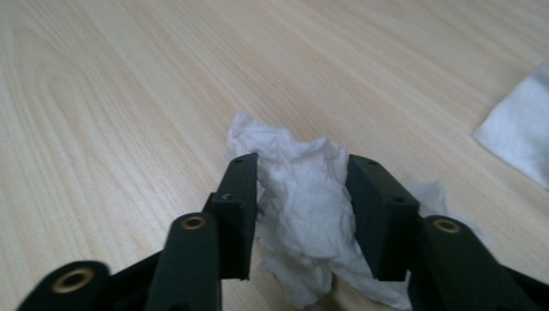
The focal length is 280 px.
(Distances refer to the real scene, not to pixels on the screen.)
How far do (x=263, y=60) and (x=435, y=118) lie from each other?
0.284 ft

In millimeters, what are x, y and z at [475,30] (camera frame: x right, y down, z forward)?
(104, -64, 144)

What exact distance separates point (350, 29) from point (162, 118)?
10.8cm

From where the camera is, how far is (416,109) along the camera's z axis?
12.8 centimetres

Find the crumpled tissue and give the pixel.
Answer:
[301,195]

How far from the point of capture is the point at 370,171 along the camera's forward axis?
79mm

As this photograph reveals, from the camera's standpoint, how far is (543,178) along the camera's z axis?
0.361 feet

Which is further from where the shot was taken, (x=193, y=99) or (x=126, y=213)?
(x=193, y=99)

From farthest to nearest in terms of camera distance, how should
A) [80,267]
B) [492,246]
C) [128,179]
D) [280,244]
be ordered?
[128,179]
[492,246]
[280,244]
[80,267]

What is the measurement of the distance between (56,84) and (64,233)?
82 mm

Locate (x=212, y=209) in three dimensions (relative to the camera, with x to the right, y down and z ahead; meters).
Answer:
(-0.015, 0.013, 0.068)

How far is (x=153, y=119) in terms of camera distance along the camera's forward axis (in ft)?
0.443

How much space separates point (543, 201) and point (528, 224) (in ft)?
0.039

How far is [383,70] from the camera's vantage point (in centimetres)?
13.8

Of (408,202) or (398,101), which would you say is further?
(398,101)

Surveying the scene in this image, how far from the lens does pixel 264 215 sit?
0.284 feet

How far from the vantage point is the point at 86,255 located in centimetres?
11.1

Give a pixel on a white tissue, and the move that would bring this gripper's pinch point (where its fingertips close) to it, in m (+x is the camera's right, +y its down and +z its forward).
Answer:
(518, 136), offset (0.091, -0.014, 0.002)

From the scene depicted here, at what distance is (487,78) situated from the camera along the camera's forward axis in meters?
0.132
